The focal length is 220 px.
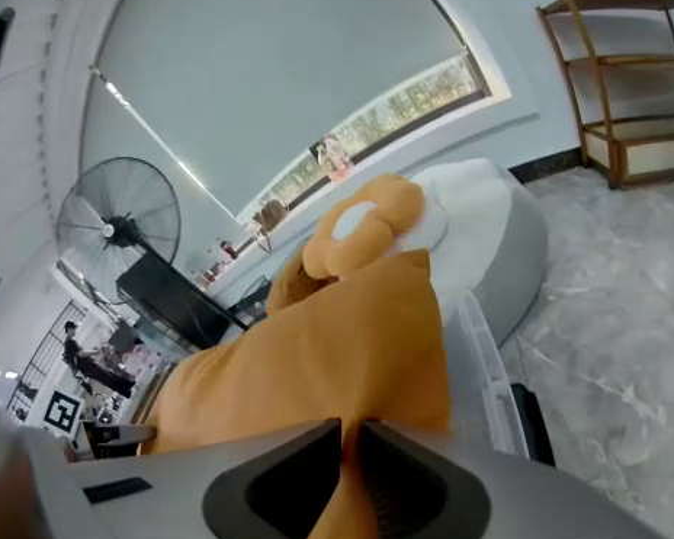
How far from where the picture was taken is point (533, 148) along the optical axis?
2.302 ft

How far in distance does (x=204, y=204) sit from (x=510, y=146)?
2122mm

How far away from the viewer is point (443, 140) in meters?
0.824

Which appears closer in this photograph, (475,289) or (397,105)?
(475,289)

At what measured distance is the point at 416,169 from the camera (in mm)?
940

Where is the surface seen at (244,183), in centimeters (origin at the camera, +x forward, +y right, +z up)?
(153.7, -67.0, 63.6)

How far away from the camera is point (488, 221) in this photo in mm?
412

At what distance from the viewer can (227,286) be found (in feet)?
6.818

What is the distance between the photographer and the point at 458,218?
467 millimetres

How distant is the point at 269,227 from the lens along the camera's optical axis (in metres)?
1.549

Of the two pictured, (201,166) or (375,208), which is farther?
(201,166)

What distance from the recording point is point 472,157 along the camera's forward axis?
2.704 ft

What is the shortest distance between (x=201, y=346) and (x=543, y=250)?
2605 millimetres

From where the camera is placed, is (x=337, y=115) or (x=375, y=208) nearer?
(x=375, y=208)

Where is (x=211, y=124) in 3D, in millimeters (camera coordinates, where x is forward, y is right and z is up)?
(1293, -849, 1007)

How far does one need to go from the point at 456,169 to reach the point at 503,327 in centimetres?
50.2

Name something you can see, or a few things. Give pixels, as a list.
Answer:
- clear storage bin (488, 361)

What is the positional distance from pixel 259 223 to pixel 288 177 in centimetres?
38.2
